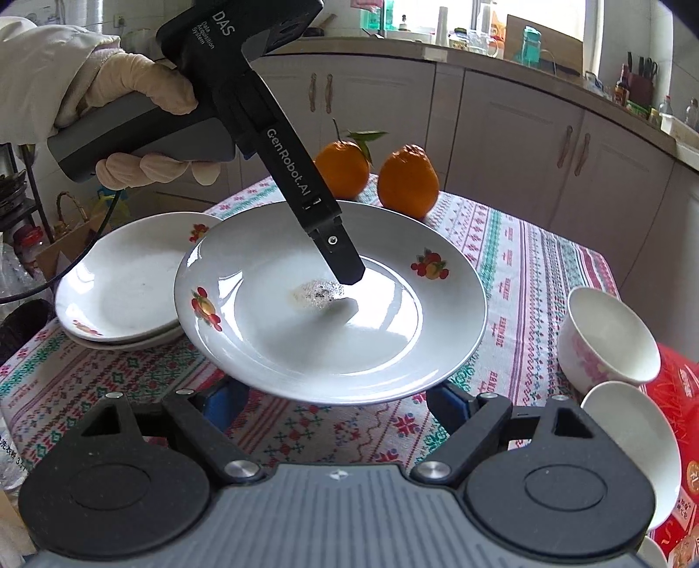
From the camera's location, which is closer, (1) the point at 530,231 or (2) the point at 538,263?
(2) the point at 538,263

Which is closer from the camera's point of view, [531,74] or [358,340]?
[358,340]

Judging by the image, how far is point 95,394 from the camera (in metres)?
0.186

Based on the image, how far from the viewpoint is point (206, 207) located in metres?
1.483

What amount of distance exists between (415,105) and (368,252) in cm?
88.6

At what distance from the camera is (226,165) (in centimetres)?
129.4

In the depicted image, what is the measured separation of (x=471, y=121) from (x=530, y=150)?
0.203 m

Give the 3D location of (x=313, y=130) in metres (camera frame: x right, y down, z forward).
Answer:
(-0.091, -0.604, 1.050)

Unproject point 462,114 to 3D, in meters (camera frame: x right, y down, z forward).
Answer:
(0.375, -0.560, 0.820)

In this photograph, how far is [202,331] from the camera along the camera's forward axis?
0.131m

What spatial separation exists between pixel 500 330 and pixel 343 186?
0.270 m

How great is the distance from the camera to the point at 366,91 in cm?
89.1

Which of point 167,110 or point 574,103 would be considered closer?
point 167,110

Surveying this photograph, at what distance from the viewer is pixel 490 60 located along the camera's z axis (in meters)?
0.656

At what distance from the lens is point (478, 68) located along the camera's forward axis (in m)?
0.691

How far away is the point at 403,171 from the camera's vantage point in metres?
0.366

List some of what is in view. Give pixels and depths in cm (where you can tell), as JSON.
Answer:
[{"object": "tablecloth", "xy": [515, 271], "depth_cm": 34.2}, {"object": "red package", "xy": [681, 393]}]

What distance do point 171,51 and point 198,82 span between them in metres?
0.028
